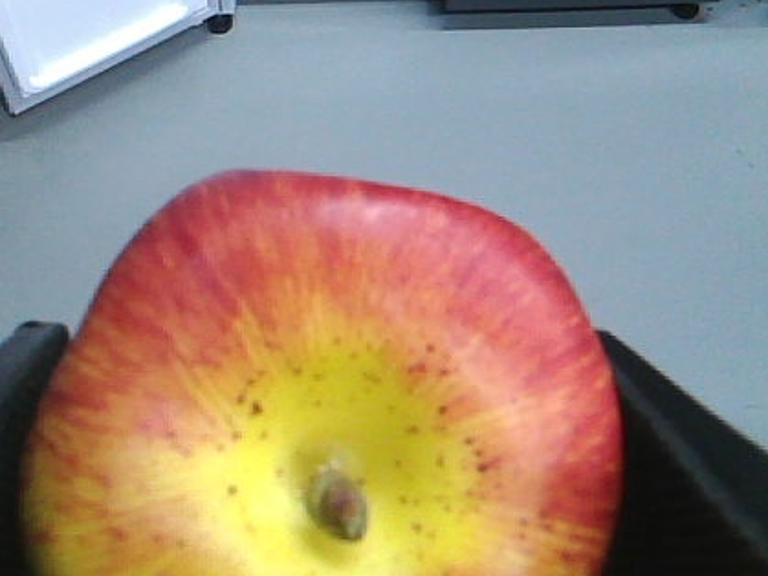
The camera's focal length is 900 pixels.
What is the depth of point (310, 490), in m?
0.09
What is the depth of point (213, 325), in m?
0.10
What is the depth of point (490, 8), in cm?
155.1
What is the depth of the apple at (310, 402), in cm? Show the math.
True span ≈ 6.6 cm
Opposite edges: (41, 402), (616, 402)
Apparent span = 616 − 41 = 575 px
Distance = focal length × true span / apparent span = 900 × 6.6 / 575 = 10.3 cm
